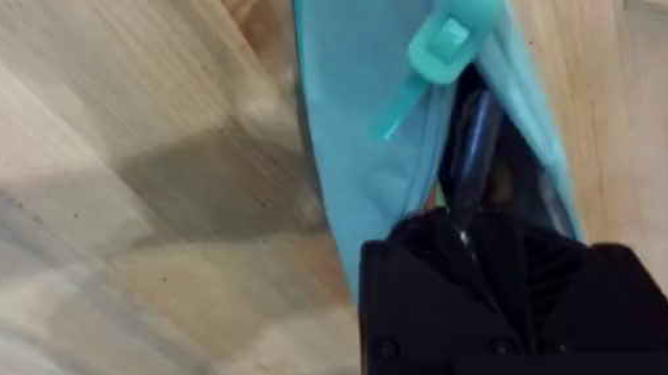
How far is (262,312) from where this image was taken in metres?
0.318

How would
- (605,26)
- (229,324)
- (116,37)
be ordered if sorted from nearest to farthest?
(116,37)
(605,26)
(229,324)

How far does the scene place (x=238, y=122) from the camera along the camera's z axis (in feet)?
0.799

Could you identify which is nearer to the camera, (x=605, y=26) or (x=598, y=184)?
(x=605, y=26)

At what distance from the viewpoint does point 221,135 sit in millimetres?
245

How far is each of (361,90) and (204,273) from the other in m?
0.156

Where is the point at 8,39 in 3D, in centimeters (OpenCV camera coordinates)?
(-13.4, -6.1, 20.2)

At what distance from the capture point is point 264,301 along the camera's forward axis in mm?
313

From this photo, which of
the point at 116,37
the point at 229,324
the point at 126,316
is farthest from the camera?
the point at 229,324

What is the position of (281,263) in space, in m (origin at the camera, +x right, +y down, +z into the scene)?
(-0.032, 0.047, 0.299)

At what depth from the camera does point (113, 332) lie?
29.7 centimetres

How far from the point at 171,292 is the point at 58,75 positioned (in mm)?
138

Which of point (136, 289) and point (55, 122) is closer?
point (55, 122)

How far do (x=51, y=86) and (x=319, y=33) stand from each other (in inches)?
4.75

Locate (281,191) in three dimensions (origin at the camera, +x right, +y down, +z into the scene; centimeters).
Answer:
(-2.9, 0.2, 27.1)

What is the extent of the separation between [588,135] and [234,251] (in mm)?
237

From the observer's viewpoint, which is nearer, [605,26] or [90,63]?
[90,63]

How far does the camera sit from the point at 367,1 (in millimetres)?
174

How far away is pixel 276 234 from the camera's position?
287 mm

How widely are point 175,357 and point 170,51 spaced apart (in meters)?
0.204

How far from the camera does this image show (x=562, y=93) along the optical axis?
0.922ft

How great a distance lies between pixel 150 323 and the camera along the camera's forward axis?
30.0 cm

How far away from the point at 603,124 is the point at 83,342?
0.353 m
